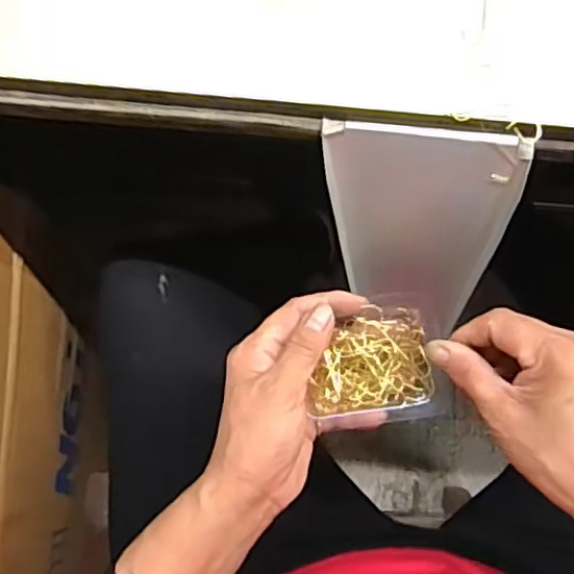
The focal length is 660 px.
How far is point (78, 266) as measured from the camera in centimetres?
63.7

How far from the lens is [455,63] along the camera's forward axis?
364mm

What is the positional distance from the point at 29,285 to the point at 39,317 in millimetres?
28

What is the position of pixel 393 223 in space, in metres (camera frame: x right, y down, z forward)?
(0.069, -0.037, 0.410)

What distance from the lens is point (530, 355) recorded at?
1.027 ft

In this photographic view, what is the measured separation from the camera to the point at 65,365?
643 mm

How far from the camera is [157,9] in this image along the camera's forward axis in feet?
1.293

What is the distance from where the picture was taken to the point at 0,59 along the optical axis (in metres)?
0.398

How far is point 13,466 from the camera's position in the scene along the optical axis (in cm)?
54.8

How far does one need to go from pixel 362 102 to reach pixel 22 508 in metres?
0.434

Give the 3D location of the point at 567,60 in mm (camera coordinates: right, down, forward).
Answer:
(154, -121, 355)

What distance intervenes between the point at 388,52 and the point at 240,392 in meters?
0.202

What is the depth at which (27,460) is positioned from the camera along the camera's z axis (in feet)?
1.883

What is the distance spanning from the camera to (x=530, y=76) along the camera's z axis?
1.168 feet

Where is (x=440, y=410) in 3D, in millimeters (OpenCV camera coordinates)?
(90, 73, 366)
